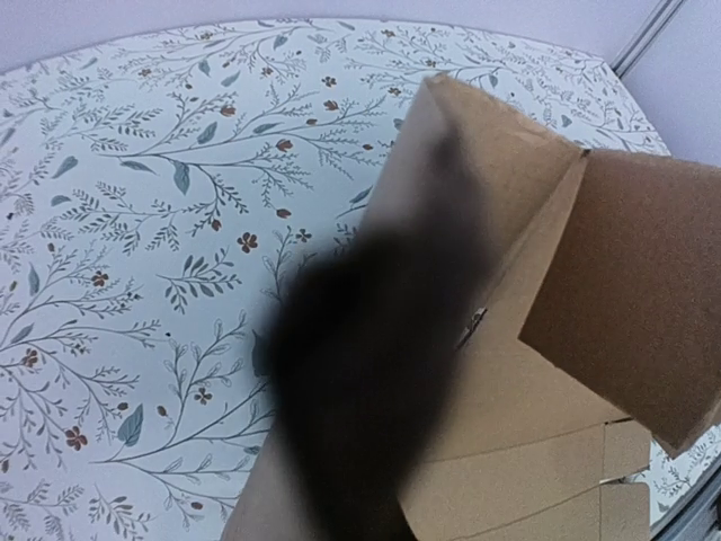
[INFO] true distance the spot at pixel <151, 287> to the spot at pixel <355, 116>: 10 inches
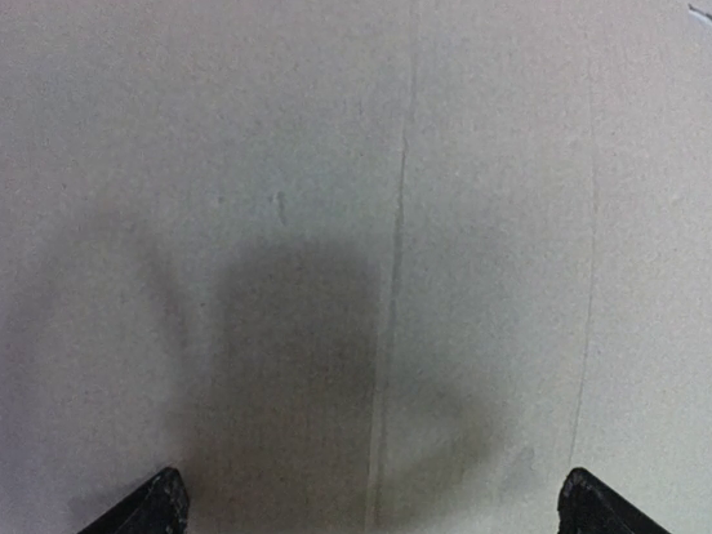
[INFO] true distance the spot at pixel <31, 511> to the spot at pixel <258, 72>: 5 inches
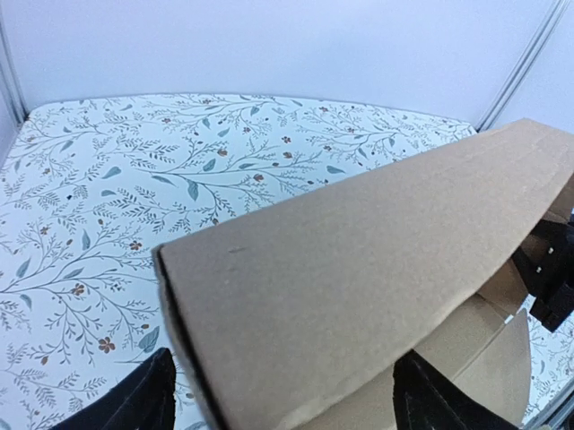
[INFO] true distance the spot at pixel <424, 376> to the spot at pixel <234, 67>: 23 inches
